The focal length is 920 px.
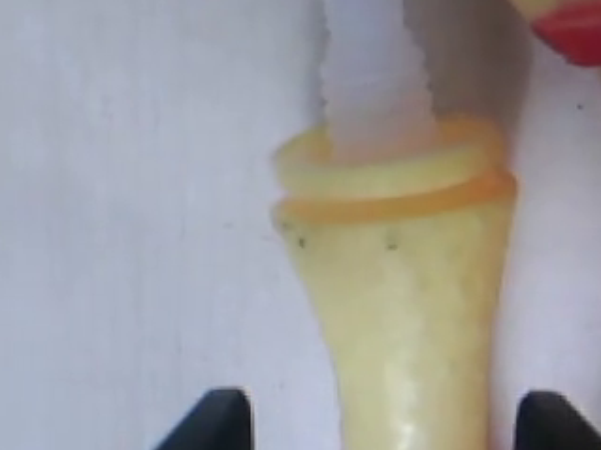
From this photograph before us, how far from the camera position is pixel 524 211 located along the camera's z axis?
0.170 metres

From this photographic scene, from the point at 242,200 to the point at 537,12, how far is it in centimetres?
8.1

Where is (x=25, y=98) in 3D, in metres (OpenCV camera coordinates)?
(-0.055, -0.026, 0.193)

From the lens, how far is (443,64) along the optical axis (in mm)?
167

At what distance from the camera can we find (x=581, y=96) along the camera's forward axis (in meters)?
0.162

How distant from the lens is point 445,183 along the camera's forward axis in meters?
0.141

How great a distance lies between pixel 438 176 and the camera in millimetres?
141

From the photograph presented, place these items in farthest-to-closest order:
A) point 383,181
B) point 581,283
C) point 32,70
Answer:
point 32,70 → point 581,283 → point 383,181

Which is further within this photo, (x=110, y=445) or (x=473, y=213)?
(x=110, y=445)

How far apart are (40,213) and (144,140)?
29 mm

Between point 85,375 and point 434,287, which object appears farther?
point 85,375

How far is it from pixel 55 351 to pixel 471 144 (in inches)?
4.24

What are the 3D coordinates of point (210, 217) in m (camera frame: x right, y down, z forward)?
(-0.018, -0.002, 0.188)

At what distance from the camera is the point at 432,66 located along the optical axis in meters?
0.168

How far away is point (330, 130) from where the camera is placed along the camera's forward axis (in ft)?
0.532

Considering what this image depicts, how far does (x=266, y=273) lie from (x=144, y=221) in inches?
1.08

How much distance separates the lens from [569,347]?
17.4 centimetres

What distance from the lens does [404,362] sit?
14.9cm

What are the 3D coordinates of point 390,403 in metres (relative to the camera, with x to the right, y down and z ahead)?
(0.015, 0.030, 0.153)

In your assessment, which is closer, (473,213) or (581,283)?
(473,213)

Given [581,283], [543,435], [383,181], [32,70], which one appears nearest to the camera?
[543,435]

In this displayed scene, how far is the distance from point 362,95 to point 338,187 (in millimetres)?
34

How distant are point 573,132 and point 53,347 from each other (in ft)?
0.388
